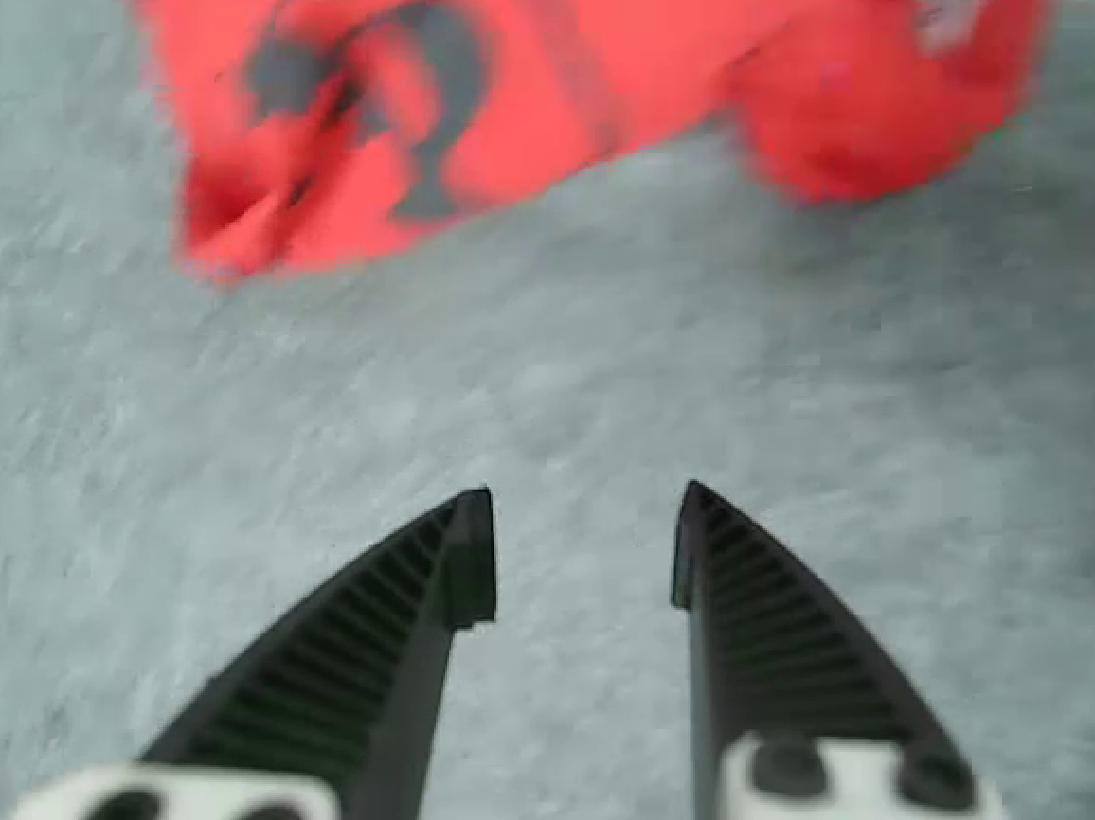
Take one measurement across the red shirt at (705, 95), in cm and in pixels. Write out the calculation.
Real size ≈ 21.8 cm
Endpoints: (160, 95), (1020, 95)
Apparent size = 1020 - 160 = 860 px
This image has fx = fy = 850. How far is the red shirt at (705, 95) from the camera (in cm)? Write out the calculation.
Depth = focal length × real size / apparent size = 850 × 21.8 / 860 = 21.5 cm
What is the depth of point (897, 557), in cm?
23.6
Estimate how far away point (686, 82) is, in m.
0.188
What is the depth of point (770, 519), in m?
0.243
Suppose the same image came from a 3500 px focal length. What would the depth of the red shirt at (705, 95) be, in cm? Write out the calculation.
Depth = focal length × real size / apparent size = 3500 × 21.8 / 860 = 88.7 cm
